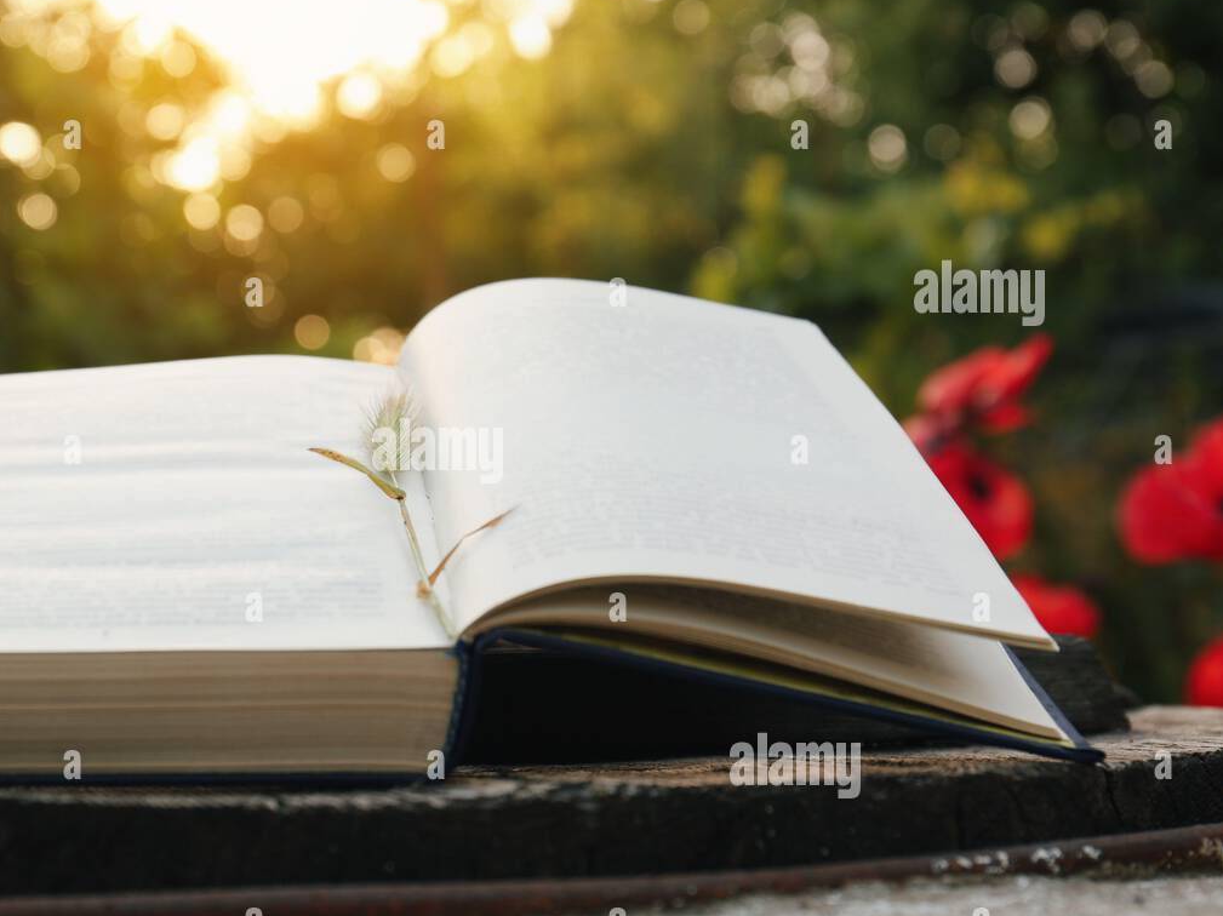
Tell me how far into the scene the red flower at x=984, y=385 sits, measured from the camera. (in mm) Digits only.
668
